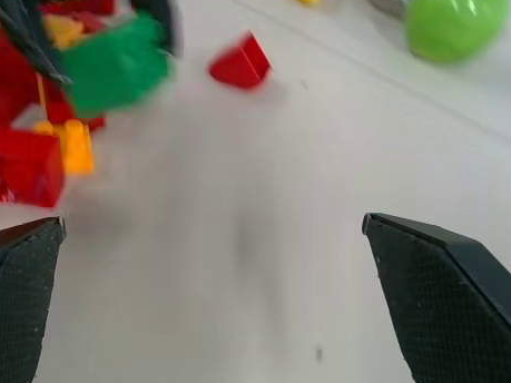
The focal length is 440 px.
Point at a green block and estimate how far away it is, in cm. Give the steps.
Pixel: (119, 62)
Endpoints: (101, 32), (132, 103)
Apparent size = √((132 - 101)² + (103 - 32)²) = 77 px
Real size ≈ 3.2 cm
Distance = focal length × real size / apparent size = 440 × 3.2 / 77 = 18.3 cm
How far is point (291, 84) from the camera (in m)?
0.327
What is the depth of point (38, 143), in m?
0.197
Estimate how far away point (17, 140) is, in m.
0.196
